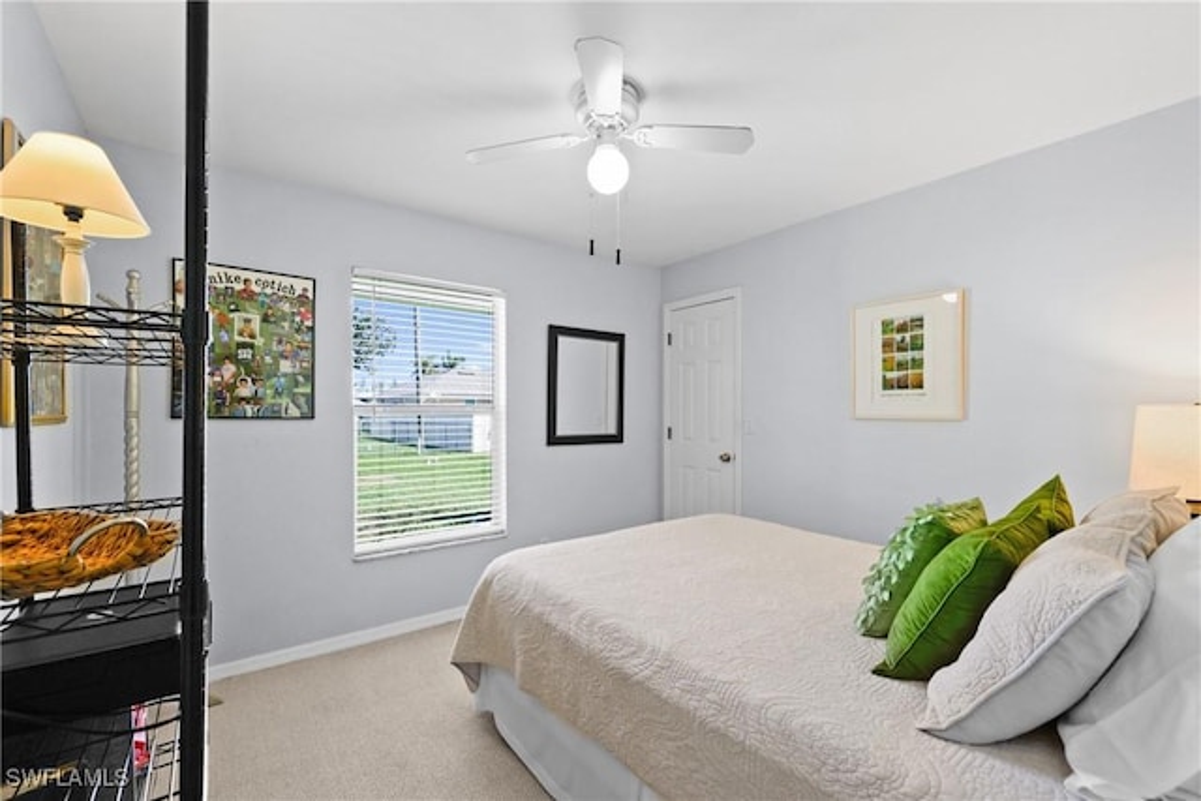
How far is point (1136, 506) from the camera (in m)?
1.471
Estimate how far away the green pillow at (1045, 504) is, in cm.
158.2
